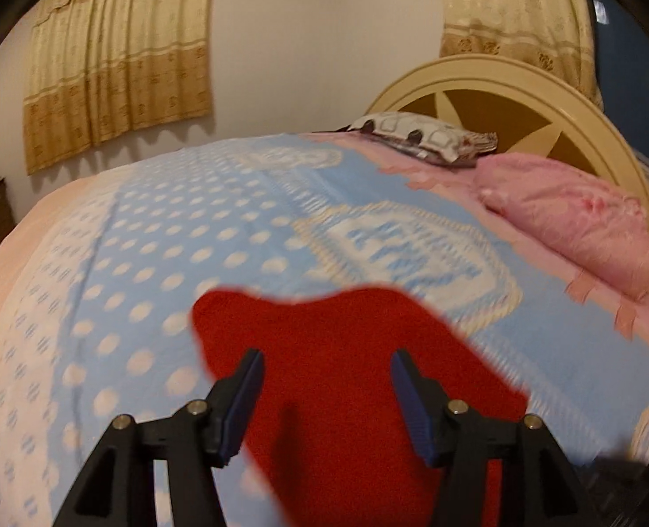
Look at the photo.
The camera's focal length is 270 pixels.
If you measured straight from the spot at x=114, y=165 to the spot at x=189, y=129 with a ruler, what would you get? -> About 62.4 centimetres
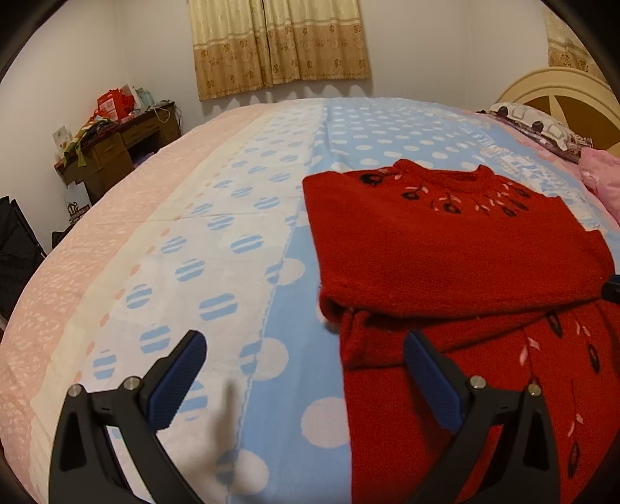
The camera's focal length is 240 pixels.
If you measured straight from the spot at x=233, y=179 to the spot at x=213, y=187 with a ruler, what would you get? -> About 3.4 centimetres
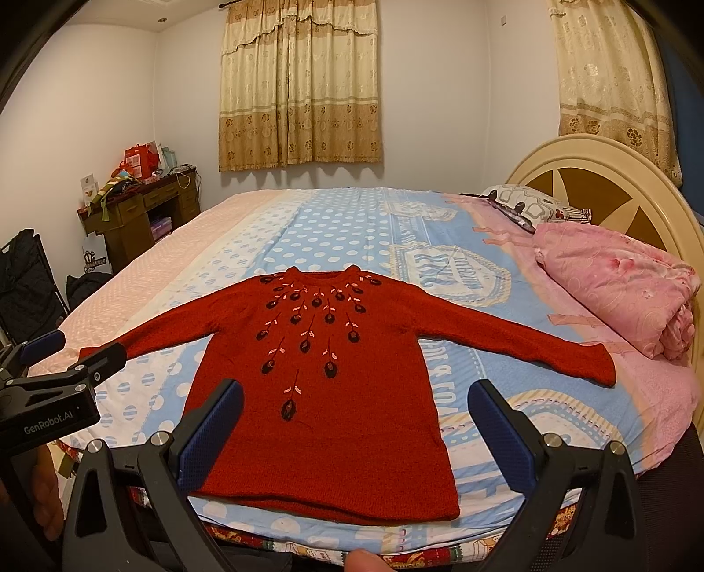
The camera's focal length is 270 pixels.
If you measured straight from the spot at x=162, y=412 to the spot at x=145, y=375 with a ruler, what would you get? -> About 10.1 centimetres
